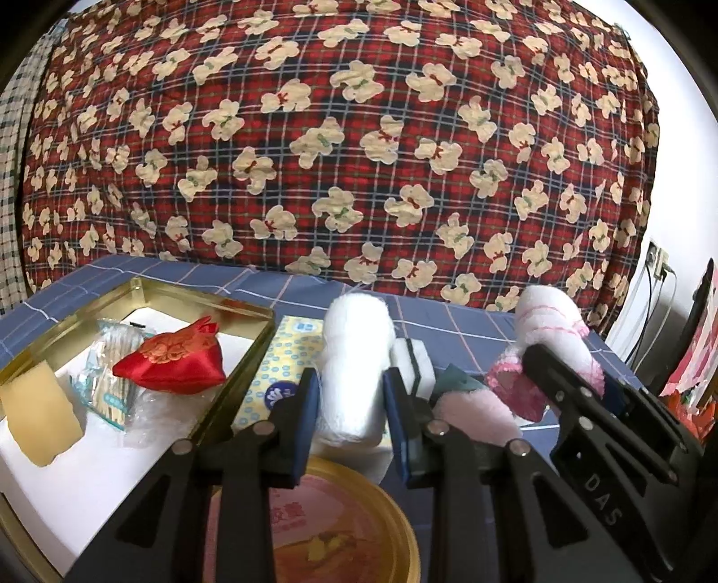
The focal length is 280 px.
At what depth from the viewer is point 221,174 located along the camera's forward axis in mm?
360

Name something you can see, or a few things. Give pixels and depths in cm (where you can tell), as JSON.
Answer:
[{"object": "round gold lid", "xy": [341, 525], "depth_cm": 8.8}, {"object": "red satin pouch", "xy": [172, 359], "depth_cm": 14.4}, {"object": "open gold tin", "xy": [148, 292], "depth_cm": 25.5}, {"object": "pink-edged towel", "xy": [552, 323], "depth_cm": 12.3}, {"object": "rolled white towel", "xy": [354, 359], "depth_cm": 11.9}, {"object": "yellow sponge", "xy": [38, 417]}]

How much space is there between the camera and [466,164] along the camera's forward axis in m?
0.362

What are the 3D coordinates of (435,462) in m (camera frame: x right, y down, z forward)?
(0.024, 0.044, 0.066)

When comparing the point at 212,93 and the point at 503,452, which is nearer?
the point at 503,452

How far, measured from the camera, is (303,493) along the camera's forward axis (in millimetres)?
99

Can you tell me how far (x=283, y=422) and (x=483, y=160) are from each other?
45.2 cm

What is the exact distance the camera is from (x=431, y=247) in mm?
439

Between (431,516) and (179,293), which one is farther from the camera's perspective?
(179,293)

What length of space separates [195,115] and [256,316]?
1.171ft

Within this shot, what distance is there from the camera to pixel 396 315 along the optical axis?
1.286 feet

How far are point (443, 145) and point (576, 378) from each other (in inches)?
15.06

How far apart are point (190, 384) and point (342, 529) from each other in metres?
0.119

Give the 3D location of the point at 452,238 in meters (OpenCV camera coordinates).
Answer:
(0.170, -0.115, 0.430)

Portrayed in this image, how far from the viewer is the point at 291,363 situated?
17.8cm

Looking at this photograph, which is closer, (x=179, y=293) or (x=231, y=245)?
(x=179, y=293)

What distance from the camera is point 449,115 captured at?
1.062ft

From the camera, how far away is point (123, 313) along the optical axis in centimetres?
23.6
